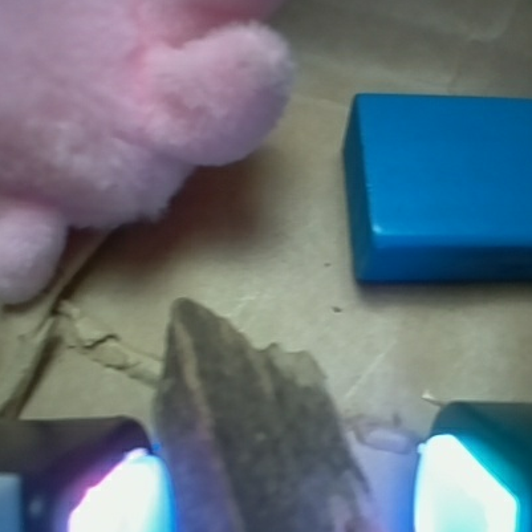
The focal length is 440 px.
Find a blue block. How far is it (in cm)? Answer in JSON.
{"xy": [472, 189], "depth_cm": 6.9}
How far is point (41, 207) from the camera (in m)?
0.061
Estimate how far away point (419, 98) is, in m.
0.074
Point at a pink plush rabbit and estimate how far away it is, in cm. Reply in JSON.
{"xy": [43, 102], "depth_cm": 5.3}
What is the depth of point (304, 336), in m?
0.075
